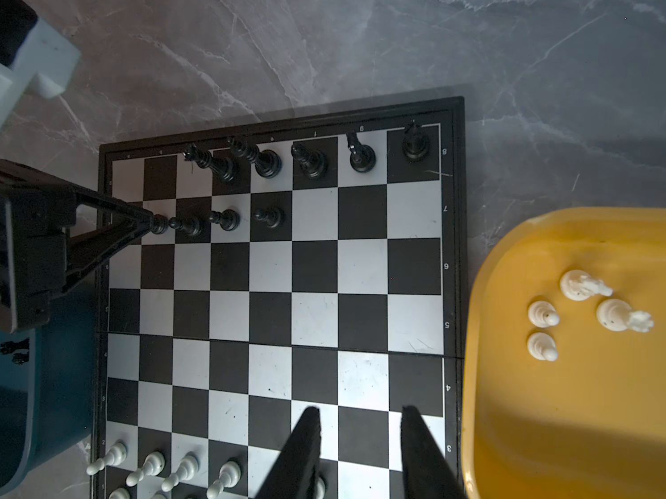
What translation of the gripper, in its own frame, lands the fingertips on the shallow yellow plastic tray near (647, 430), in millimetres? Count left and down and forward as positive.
-174, 83, 51

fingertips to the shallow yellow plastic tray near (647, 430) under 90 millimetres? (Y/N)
N.

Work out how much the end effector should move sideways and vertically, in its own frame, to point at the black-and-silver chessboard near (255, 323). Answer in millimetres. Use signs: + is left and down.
77, 61

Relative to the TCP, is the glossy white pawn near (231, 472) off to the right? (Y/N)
N.

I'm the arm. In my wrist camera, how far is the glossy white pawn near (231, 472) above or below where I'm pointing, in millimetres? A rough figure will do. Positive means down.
150

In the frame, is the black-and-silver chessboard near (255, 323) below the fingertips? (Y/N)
N.

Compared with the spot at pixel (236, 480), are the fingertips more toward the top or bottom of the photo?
Top.

